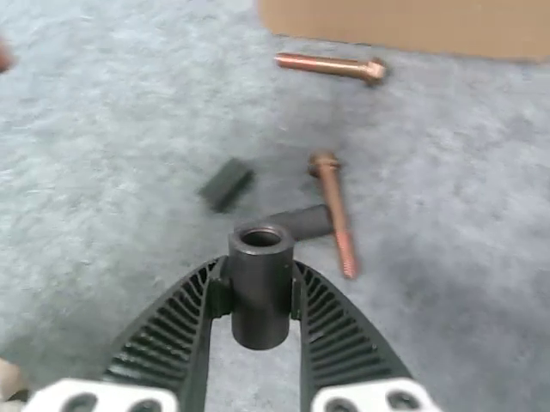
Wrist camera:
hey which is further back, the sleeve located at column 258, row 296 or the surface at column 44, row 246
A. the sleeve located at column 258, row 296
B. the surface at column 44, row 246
B
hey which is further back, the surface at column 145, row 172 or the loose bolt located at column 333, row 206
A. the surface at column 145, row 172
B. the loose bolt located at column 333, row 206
A
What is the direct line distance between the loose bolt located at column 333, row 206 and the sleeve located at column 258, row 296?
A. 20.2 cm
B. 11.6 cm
B
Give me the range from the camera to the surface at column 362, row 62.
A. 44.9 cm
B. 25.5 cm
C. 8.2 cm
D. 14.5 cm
B
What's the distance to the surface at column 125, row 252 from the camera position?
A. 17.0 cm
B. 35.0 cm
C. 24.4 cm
C
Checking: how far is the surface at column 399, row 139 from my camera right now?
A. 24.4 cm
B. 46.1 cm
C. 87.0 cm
A
